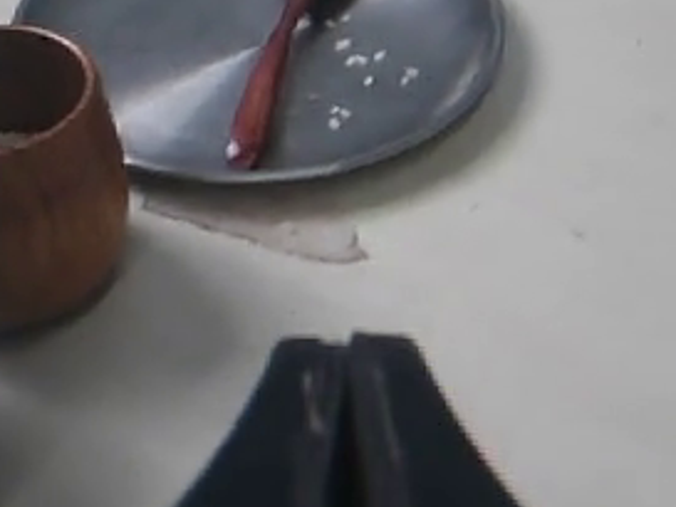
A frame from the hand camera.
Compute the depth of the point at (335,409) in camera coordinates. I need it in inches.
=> 4.0
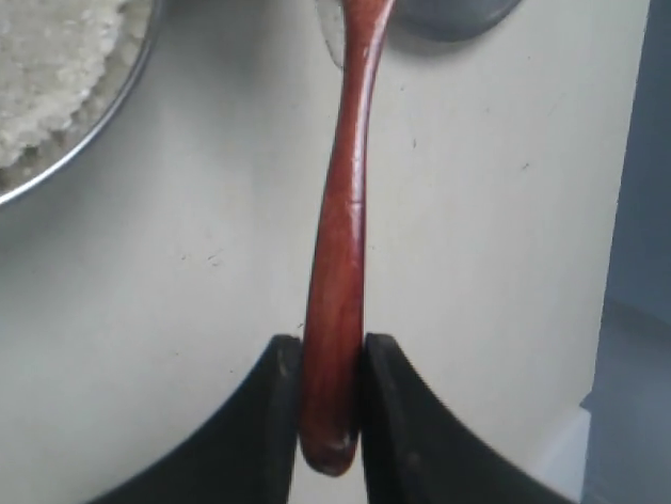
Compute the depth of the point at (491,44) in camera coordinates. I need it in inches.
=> 13.0
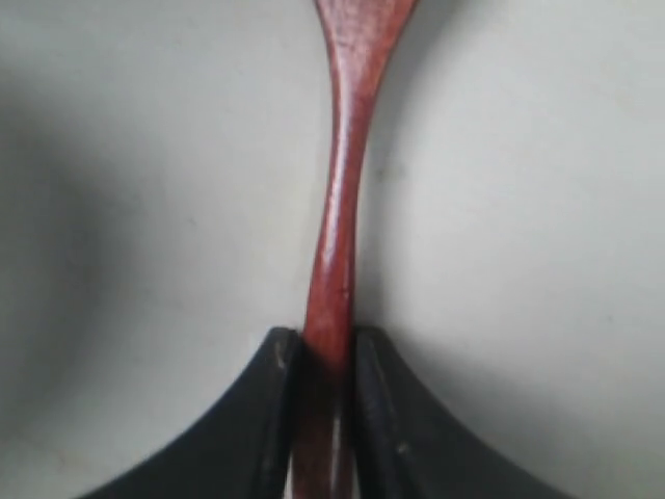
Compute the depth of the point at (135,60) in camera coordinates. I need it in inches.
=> 4.6
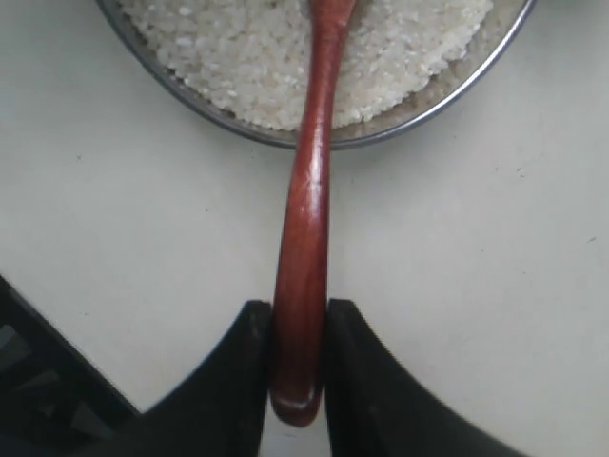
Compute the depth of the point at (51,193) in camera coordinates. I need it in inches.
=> 7.8
